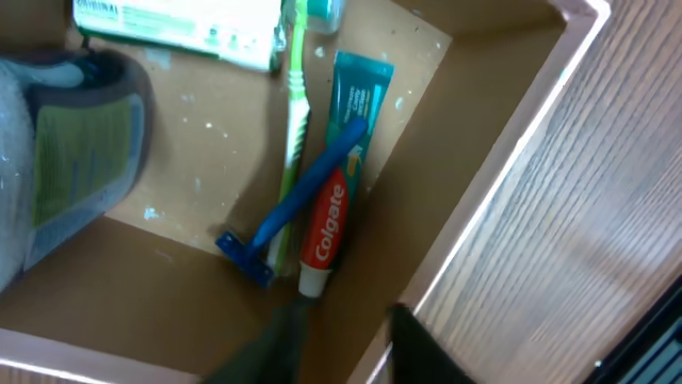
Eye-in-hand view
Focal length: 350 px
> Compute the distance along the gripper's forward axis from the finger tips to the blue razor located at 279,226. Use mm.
approx. 96 mm
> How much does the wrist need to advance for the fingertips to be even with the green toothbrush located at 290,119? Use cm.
approx. 10.8 cm
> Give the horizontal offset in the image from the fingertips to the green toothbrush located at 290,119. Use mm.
left 26 mm
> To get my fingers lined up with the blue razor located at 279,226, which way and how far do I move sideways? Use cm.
left 3.4 cm
